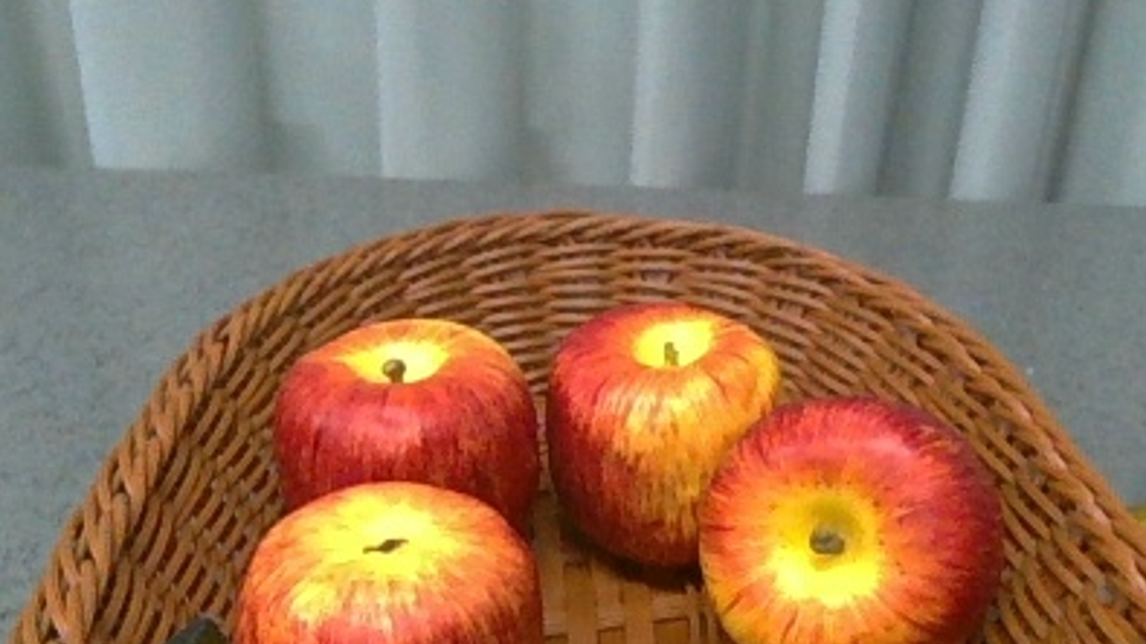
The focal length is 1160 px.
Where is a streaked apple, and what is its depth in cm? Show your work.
Location: (848, 523)
Endpoints: (700, 542), (1002, 542)
Size in the image = 1002 − 700 = 302 px
Physical size ≈ 6.8 cm
Distance from the camera = focal length × physical size ÷ size in the image = 1160 × 6.8 ÷ 302 = 26.1 cm
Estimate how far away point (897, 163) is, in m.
0.69
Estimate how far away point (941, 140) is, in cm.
67.6
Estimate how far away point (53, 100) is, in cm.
69.3
